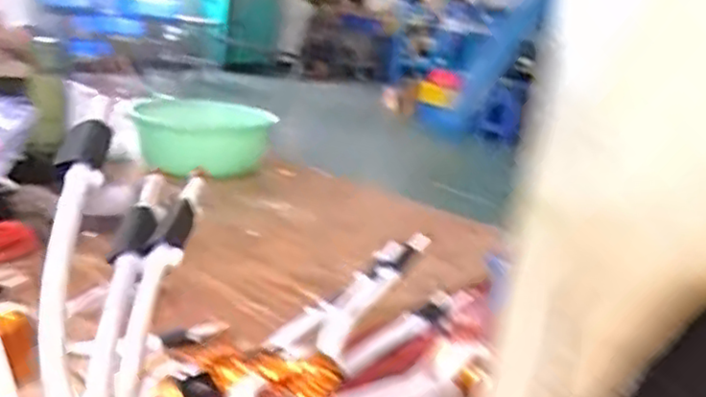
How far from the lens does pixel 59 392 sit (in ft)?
0.72

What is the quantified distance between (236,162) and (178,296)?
589 mm

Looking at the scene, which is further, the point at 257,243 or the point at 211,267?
the point at 257,243

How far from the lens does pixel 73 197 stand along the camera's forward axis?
0.27 metres

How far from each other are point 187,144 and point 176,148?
0.85 inches

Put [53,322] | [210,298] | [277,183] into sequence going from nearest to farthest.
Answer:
[53,322], [210,298], [277,183]

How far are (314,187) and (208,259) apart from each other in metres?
0.53

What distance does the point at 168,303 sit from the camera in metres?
0.86

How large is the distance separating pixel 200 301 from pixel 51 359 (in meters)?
0.66

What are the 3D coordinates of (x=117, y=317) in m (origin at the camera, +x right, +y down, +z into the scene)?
(-0.095, 0.048, 0.282)

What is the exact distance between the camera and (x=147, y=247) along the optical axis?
302 millimetres

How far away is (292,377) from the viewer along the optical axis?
1.613 ft

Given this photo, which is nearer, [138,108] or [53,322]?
[53,322]

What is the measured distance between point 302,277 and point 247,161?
46.0 cm

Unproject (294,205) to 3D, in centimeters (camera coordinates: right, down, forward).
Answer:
(-11.0, 1.4, 131.7)

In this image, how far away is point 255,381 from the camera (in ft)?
1.54

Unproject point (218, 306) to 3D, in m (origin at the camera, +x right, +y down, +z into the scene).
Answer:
(-0.171, 0.137, 0.880)

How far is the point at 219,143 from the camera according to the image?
1368 mm

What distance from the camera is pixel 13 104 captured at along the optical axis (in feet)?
3.53

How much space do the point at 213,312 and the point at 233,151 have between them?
22.56 inches

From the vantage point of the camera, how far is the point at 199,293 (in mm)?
874

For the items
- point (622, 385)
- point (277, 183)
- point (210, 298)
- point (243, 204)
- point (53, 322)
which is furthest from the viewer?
point (277, 183)
